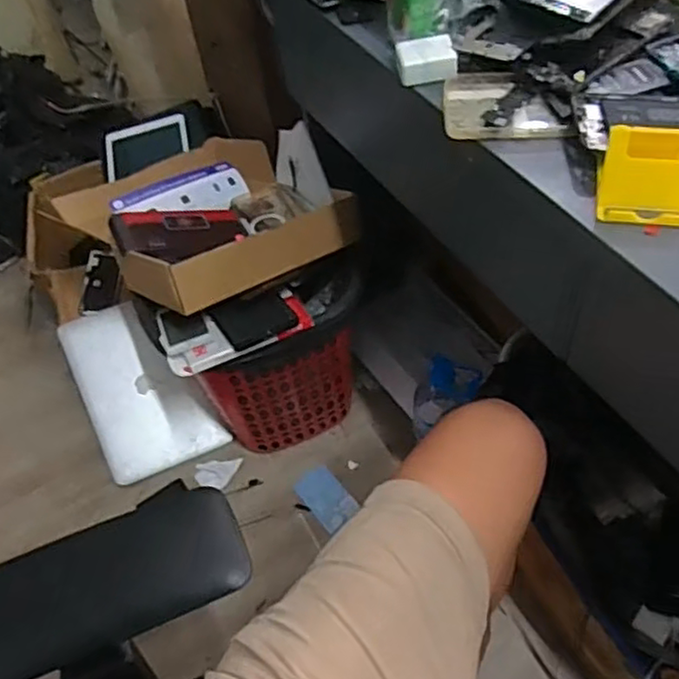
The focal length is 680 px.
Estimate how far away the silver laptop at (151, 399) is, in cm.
126.5
